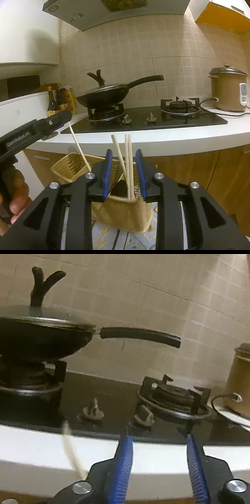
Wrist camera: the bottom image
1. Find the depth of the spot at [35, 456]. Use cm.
approx. 28.4 cm
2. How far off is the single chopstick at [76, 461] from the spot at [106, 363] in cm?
approx. 59.1 cm
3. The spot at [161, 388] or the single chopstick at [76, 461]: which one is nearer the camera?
the single chopstick at [76, 461]
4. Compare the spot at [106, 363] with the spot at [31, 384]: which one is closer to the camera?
the spot at [31, 384]
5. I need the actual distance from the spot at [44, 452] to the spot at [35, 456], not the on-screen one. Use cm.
approx. 1.7 cm
